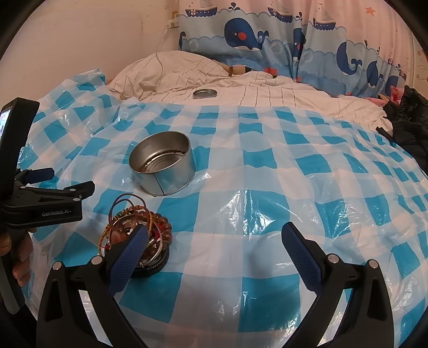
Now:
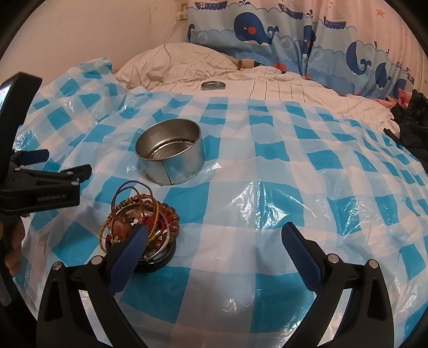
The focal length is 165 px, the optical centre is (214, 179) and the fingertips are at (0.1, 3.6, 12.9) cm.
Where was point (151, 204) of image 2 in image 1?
[145, 215]
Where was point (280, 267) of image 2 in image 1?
[266, 271]
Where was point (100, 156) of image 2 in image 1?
[96, 169]
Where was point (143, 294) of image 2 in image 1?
[140, 297]
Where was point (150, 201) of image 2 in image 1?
[144, 211]
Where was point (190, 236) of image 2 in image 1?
[182, 243]
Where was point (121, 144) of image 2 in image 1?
[115, 157]
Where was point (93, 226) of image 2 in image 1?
[92, 236]
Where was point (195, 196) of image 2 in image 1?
[185, 205]
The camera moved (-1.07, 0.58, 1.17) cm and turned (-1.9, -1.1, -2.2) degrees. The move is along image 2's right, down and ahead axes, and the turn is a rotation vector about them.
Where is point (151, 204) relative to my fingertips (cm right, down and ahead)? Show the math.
Match in image 1: (145, 215)
Lens distortion: small
With the camera's turn undone = (145, 215) rotated by (1.9, 1.1, 2.2) degrees = (148, 206)
Disparity in x = 148 - 151 = -3 px, too small to triangulate
Estimated depth ≈ 18.1 cm
Right of the camera ≈ -7.4 cm
Down from the camera ≈ 2.9 cm
Offset = (right, down, depth) - fingertips = (-7.4, 2.9, 18.1) - (0.1, 3.6, 12.9) = (-7.5, -0.7, 5.2) cm
Would the fingertips close on that exact spot? no
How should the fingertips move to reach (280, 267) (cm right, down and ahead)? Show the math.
Match in image 1: (266, 271)
Lens distortion: too large to triangulate
Estimated depth ≈ 12.7 cm
Right of the camera ≈ 6.0 cm
Down from the camera ≈ 8.0 cm
Offset = (right, down, depth) - fingertips = (6.0, 8.0, 12.7) - (0.1, 3.6, 12.9) = (5.9, 4.4, -0.2) cm
Would the fingertips close on that exact spot? no
